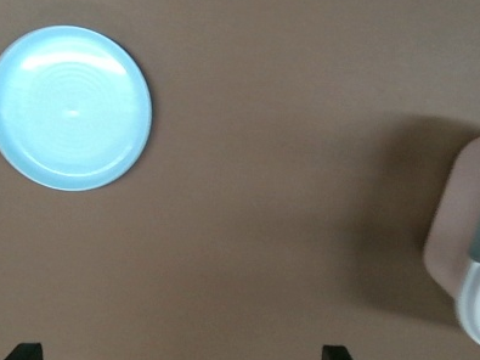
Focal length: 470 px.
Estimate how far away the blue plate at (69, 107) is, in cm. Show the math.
Actual span ≈ 18.5 cm
Opposite edges: (58, 189), (78, 28)
Apparent span = √((78 - 58)² + (189 - 28)²) = 162 px
Distance = focal length · actual span / apparent span = 470 · 18.5 / 162 = 53.7 cm
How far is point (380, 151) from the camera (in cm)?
57.5
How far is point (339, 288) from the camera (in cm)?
61.1
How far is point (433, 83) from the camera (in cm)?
55.9
